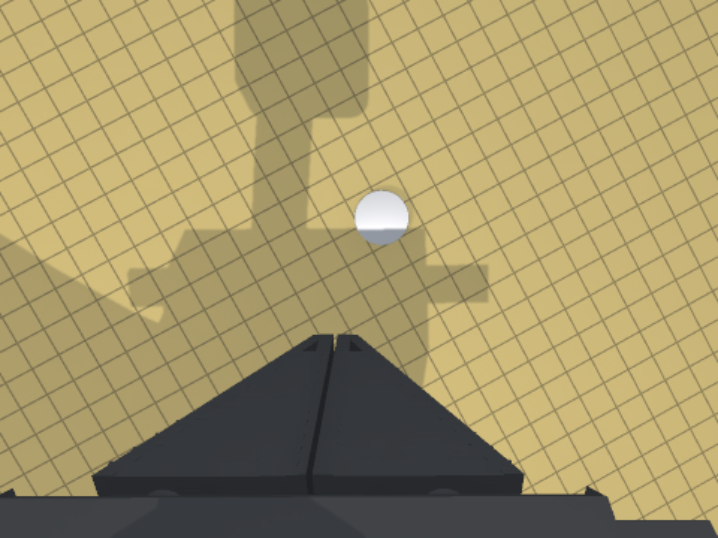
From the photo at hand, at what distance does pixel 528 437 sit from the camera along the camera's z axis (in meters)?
0.246

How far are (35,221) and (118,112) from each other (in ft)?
0.162

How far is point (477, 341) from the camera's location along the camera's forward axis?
9.65 inches

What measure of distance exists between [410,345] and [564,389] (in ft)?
0.200

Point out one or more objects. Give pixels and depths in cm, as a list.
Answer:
- coin [382, 217]: 24.1 cm

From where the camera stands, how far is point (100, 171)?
9.55 inches

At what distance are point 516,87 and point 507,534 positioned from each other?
201 mm

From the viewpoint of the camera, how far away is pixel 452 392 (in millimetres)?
246

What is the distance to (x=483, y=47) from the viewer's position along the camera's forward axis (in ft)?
0.791

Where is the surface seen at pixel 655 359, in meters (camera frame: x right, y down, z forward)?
(0.113, 0.035, 0.246)

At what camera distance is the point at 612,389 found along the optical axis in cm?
24.6

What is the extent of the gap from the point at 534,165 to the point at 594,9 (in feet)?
0.203

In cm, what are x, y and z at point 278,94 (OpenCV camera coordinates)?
(-2.9, -6.3, 24.2)

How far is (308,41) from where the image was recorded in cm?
24.1

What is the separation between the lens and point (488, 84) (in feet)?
0.793
